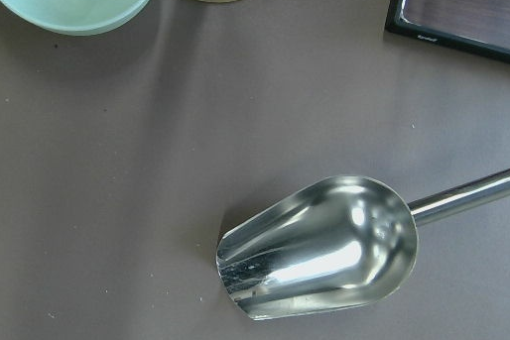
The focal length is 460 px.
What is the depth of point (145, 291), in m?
0.365
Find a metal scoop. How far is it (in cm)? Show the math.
Location: (322, 261)
Opposite edges: (361, 177), (381, 299)
Span in the image = √((381 - 361)² + (299 - 177)²) = 124 px
Actual span ≈ 9.5 cm
Distance = focal length × actual span / span in the image = 460 × 9.5 / 124 = 35.2 cm
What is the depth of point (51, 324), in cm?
36.1
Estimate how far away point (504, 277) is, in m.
0.379
